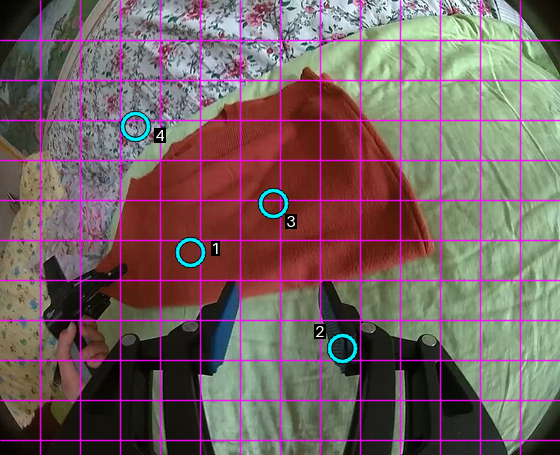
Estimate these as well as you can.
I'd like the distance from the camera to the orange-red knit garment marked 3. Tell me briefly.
About 0.220 meters.
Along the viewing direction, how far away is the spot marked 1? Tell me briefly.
I'd estimate 0.265 meters.
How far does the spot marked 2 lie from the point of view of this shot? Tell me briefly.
0.068 meters.
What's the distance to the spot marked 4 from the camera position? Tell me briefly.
The spot marked 4 sits about 0.379 meters away.
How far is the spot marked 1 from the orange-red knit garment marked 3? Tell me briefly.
It comes to 0.132 meters.
